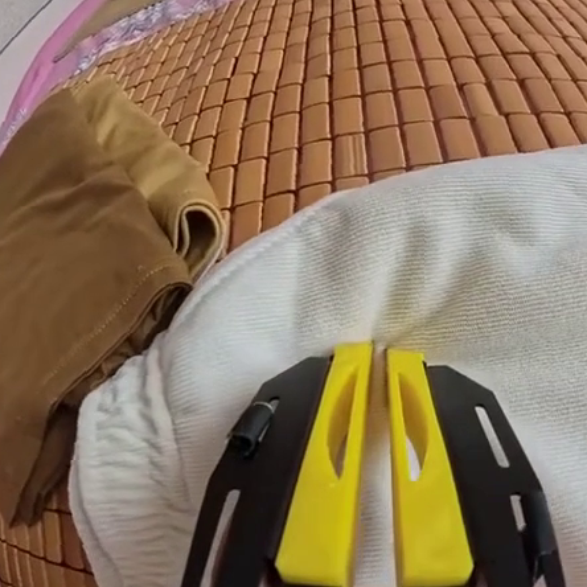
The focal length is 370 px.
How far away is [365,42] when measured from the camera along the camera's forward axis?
0.930 ft

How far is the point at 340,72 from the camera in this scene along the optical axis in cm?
27.2

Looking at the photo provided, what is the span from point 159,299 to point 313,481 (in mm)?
128

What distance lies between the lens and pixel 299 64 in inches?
11.72

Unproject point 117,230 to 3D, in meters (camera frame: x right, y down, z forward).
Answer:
(-0.097, -0.035, 0.197)

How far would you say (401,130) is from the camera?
0.228m

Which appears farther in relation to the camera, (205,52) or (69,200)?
(205,52)

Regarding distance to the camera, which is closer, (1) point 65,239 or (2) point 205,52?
(1) point 65,239

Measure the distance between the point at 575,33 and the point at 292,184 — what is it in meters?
0.303

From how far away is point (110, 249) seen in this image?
19.1 cm

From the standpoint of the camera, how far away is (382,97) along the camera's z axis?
0.803 feet

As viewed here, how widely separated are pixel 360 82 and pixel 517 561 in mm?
301

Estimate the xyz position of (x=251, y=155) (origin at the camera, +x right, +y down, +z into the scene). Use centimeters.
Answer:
(-3.2, -9.7, 26.0)

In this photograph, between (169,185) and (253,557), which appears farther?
(169,185)

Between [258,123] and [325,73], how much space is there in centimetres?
6.9

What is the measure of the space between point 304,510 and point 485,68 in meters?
0.308

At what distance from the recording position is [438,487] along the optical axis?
6.6 centimetres

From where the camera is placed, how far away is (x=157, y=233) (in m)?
0.187

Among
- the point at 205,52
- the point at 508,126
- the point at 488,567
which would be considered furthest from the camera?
the point at 205,52

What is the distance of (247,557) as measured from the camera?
5.9 centimetres

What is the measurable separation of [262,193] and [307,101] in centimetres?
9.0

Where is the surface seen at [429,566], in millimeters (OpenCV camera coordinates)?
(22, 49, 51)

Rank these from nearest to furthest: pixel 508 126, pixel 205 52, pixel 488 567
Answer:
pixel 488 567 → pixel 508 126 → pixel 205 52
